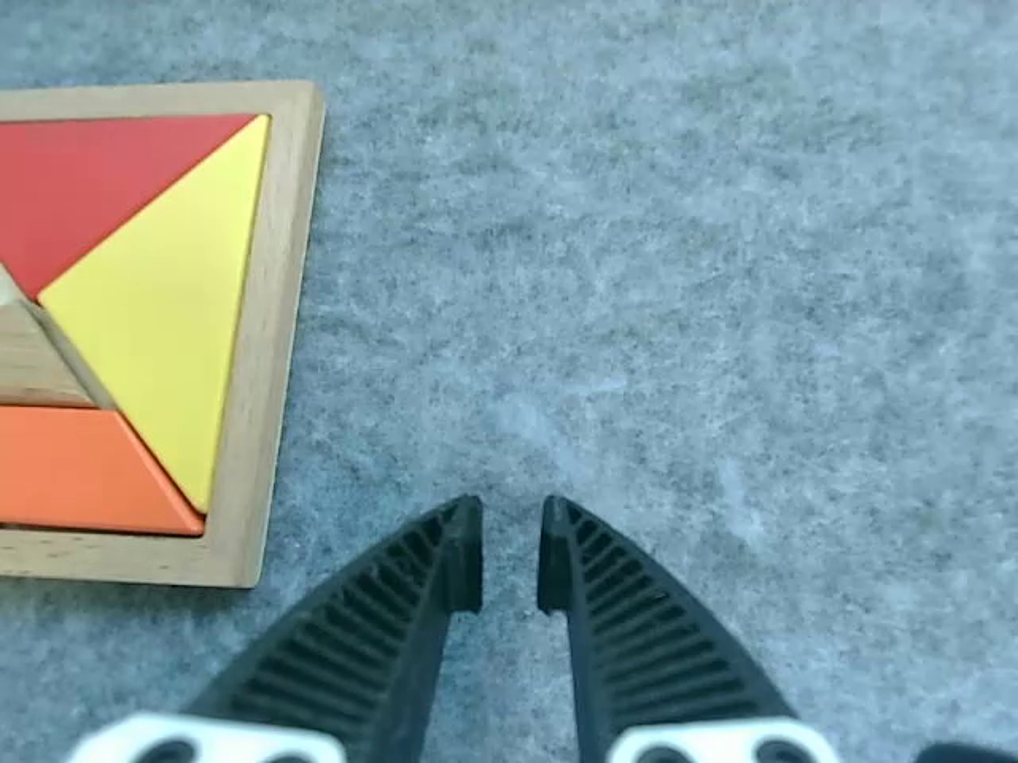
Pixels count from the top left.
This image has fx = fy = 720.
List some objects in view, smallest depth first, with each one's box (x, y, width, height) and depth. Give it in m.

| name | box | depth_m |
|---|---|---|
| orange puzzle block | [0, 407, 204, 129] | 0.153 |
| yellow triangle block | [40, 116, 229, 396] | 0.162 |
| wooden puzzle tray | [0, 81, 324, 506] | 0.168 |
| red triangle block | [0, 114, 256, 185] | 0.174 |

